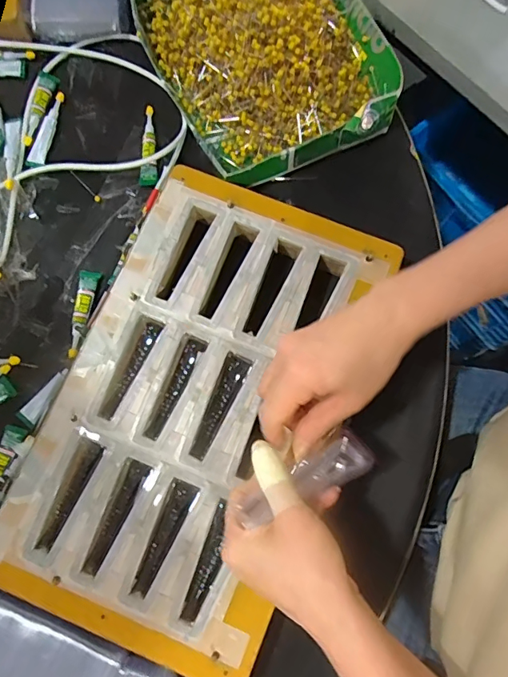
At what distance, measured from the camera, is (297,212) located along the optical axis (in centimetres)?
42.3

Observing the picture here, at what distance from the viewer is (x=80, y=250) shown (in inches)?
18.00

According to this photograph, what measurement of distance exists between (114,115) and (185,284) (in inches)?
8.59

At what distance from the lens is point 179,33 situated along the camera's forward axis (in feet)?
1.554

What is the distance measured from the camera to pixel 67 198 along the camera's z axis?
469mm

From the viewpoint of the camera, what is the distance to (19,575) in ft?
1.198

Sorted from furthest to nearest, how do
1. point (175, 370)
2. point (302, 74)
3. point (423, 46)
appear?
point (423, 46), point (302, 74), point (175, 370)

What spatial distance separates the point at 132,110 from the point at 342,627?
48.9 cm

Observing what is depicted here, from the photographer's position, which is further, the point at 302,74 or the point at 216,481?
the point at 302,74

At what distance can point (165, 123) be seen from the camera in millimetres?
482

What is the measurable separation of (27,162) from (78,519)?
34.5 centimetres

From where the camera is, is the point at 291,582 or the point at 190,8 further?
the point at 190,8

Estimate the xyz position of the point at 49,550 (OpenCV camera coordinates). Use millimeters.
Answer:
(-160, 166, 371)

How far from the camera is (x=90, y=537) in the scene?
0.370 meters

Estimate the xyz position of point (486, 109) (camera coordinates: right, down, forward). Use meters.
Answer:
(0.243, -0.240, 0.496)

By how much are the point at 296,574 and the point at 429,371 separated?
21.7cm

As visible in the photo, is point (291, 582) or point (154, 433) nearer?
point (291, 582)

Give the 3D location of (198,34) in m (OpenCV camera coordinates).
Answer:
(-0.055, -0.300, 0.465)

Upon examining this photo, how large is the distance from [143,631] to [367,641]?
0.179 m

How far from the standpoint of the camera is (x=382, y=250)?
41.7 cm

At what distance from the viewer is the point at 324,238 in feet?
1.378

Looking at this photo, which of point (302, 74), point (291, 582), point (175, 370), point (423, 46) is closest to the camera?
point (291, 582)

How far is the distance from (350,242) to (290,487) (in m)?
0.222
